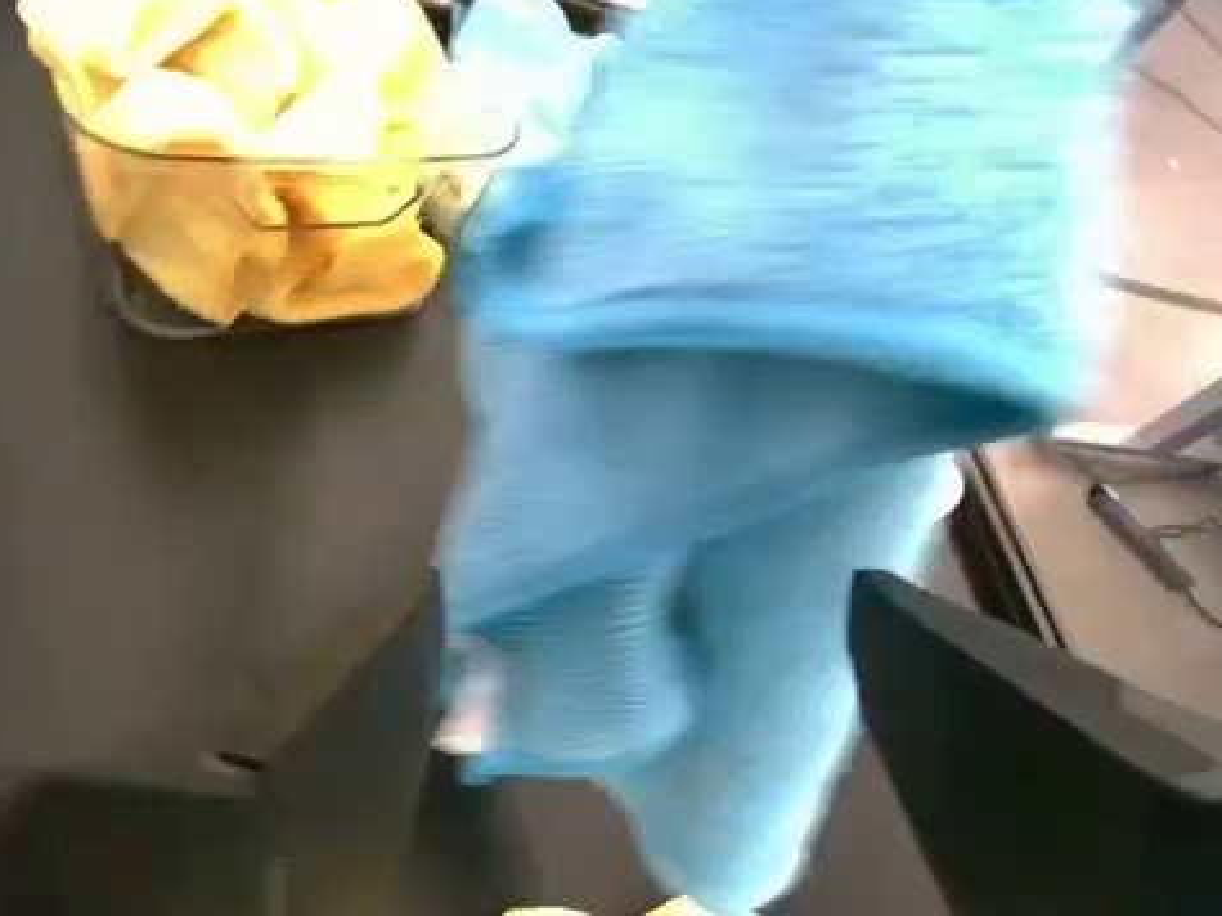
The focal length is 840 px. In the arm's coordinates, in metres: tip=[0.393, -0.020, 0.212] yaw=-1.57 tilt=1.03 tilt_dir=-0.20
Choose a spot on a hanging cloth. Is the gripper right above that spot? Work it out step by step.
Hanging cloth: pixel (773, 479)
Going straight down, the gripper lands at: (555, 703)
Gap right in the picture: about 0.011 m
Gap up in the picture: about 0.012 m
Picture right, in the arm's axes = (cos(yaw), sin(yaw)) = (cos(-1.57), sin(-1.57)) = (0.001, -1.000)
Picture up, in the arm's axes = (-sin(yaw), cos(yaw)) = (1.000, 0.001)
Move = gap right * picture right + gap up * picture up = 0.011 * (0.001, -1.000) + 0.012 * (1.000, 0.001) = (0.012, -0.011) m
New position = tip + move = (0.393, -0.020) + (0.012, -0.011) = (0.405, -0.031) m
Length of the move = sqrt(0.012^2 + (-0.011)^2) = 0.016 m
Lined up (within 0.02 m)? 0.016 < 0.02, so yes
